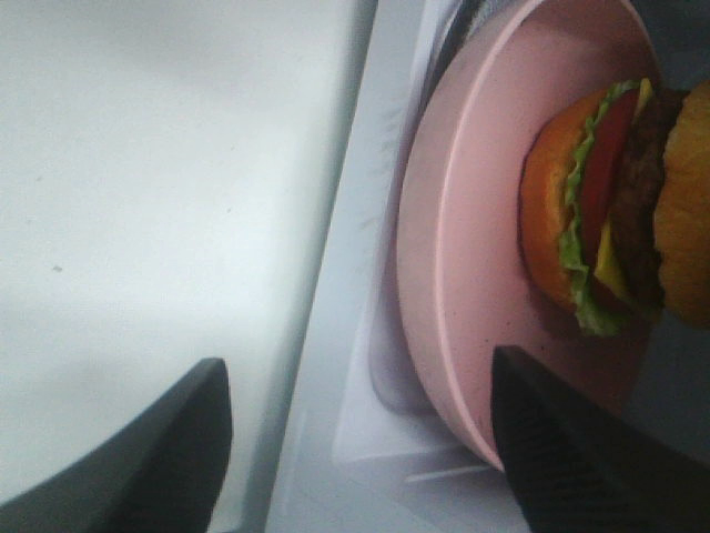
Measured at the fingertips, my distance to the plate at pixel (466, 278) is 14.3 cm.
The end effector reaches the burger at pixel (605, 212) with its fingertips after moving 10.9 cm right, 0.0 cm up and 12.5 cm forward.
